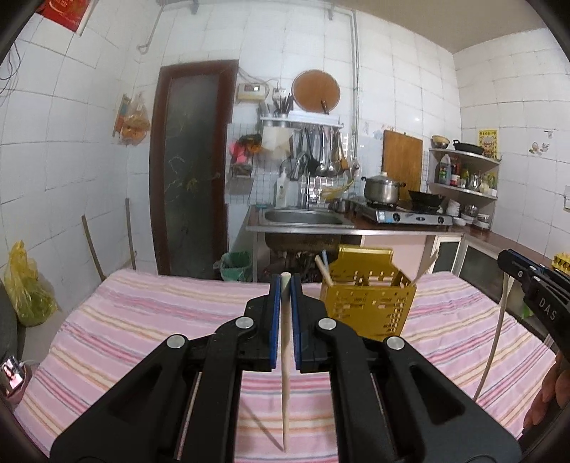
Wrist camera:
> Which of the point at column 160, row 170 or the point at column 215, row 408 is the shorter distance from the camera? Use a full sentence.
Of the point at column 160, row 170 and the point at column 215, row 408, the one in front from the camera's view is the point at column 215, row 408.
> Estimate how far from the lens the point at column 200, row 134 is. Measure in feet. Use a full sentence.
The point at column 200, row 134 is at a depth of 4.8 feet.
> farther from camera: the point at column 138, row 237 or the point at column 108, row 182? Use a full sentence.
Between the point at column 138, row 237 and the point at column 108, row 182, the object deeper in the scene is the point at column 138, row 237.
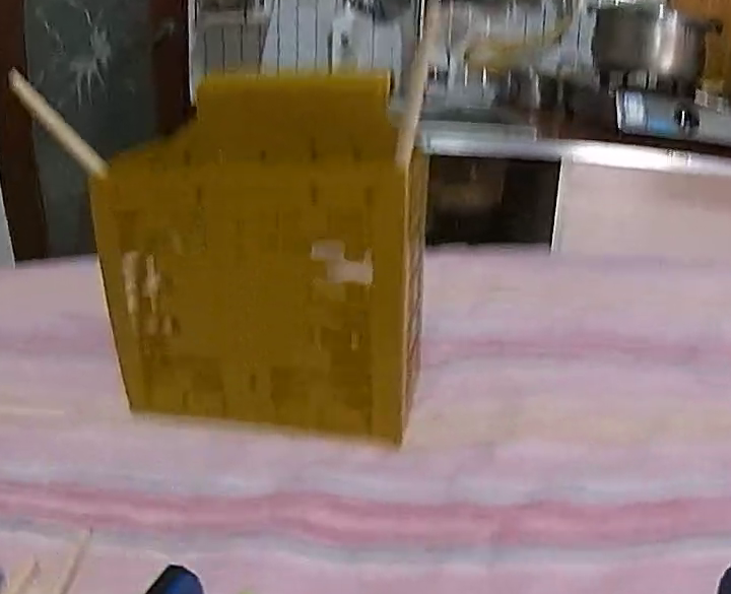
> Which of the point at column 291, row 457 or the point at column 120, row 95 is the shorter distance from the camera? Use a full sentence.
Of the point at column 291, row 457 and the point at column 120, row 95, the one in front from the camera's view is the point at column 291, row 457.
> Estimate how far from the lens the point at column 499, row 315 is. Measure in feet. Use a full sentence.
The point at column 499, row 315 is at a depth of 1.3 feet.
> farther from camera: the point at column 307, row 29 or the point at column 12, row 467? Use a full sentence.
Between the point at column 307, row 29 and the point at column 12, row 467, the object deeper in the scene is the point at column 307, row 29.
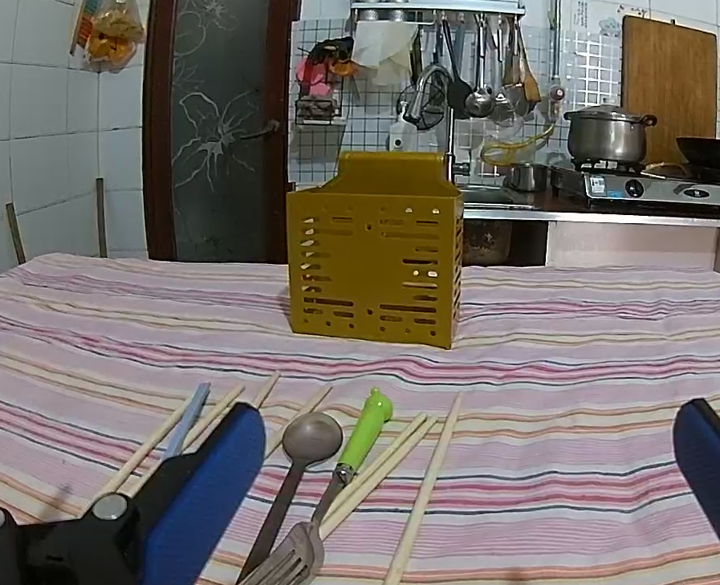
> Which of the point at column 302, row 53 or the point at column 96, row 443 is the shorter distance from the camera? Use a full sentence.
Of the point at column 302, row 53 and the point at column 96, row 443, the one in front from the camera's view is the point at column 96, row 443.
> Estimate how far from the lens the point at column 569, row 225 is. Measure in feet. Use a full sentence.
The point at column 569, row 225 is at a depth of 3.9 feet.
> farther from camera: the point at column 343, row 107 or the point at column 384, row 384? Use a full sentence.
Between the point at column 343, row 107 and the point at column 384, row 384, the object deeper in the scene is the point at column 343, row 107.
